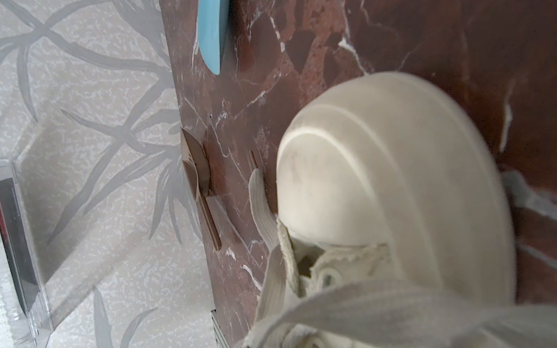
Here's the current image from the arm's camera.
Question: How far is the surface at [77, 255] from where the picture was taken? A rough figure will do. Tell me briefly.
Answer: Somewhere near 578 millimetres.

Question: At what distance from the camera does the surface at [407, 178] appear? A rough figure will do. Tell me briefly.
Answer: About 91 millimetres from the camera.

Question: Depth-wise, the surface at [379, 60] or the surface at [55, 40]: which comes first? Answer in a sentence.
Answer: The surface at [379, 60] is closer.

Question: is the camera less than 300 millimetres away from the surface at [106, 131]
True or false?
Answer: false

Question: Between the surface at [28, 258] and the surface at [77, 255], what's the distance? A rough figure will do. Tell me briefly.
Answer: Close to 85 millimetres.

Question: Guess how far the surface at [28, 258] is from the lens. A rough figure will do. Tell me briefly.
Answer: Depth: 519 millimetres.

